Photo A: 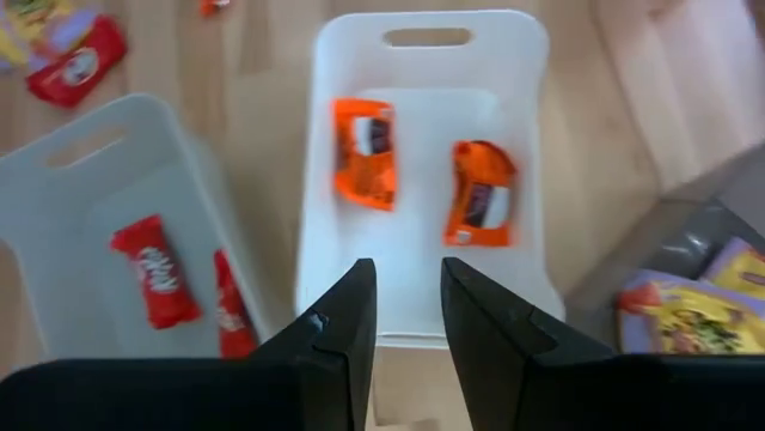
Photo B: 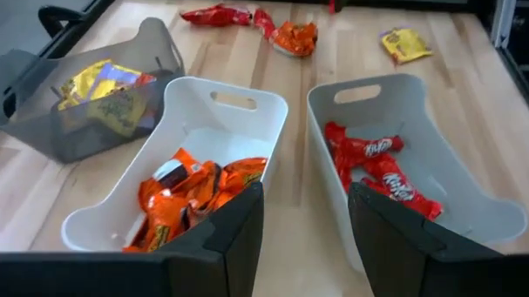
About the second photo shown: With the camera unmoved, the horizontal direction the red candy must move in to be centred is left.
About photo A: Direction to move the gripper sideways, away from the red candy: right.
